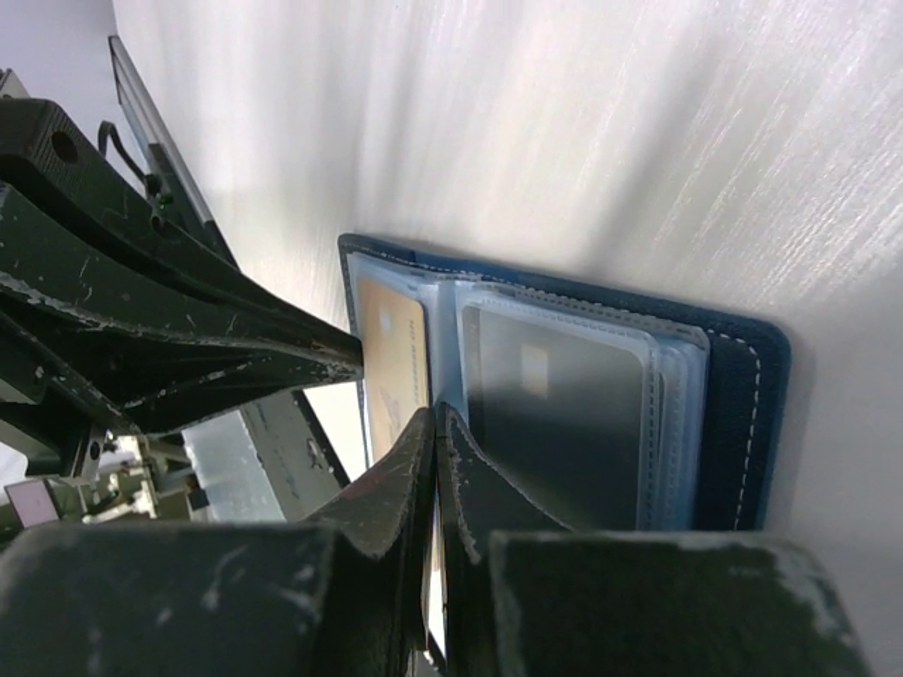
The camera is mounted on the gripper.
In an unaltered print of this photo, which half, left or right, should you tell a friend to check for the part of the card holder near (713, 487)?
right
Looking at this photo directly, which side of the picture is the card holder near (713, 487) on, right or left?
right
